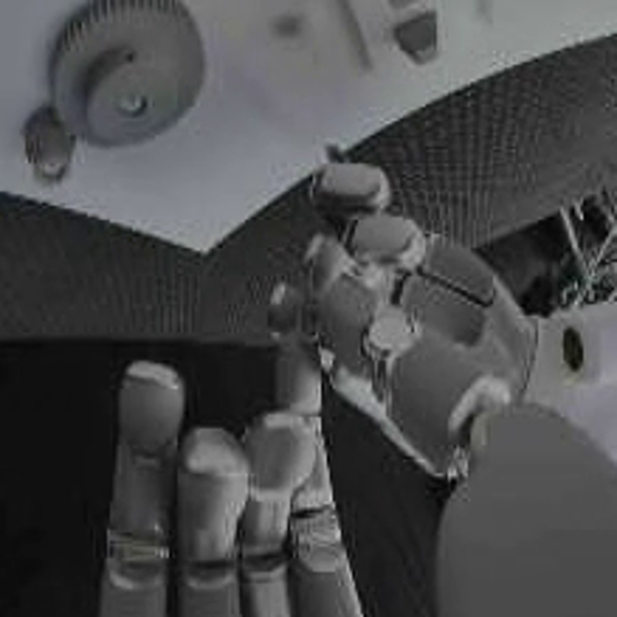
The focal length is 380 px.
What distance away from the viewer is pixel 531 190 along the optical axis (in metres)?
0.44

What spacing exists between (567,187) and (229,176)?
0.47m

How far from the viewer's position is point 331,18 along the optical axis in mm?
164

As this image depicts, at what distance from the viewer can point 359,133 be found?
25.3 centimetres

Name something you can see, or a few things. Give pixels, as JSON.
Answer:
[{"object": "gear", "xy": [128, 60]}]

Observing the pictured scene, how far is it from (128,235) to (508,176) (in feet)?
1.22

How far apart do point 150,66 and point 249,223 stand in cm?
17.5

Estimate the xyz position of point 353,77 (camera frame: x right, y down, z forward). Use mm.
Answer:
(21, -105, 204)

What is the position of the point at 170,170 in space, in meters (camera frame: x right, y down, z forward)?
(-0.079, -0.066, 0.214)

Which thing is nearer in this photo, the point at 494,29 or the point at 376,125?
the point at 494,29

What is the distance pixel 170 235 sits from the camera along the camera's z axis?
0.27 meters

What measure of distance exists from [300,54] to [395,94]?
2.93 inches

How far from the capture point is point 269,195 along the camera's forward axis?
282 mm

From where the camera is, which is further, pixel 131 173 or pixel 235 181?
pixel 235 181

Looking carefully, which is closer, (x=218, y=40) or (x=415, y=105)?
(x=218, y=40)

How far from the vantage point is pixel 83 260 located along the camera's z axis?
24.1cm

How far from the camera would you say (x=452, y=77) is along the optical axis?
224mm

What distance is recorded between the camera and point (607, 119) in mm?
306
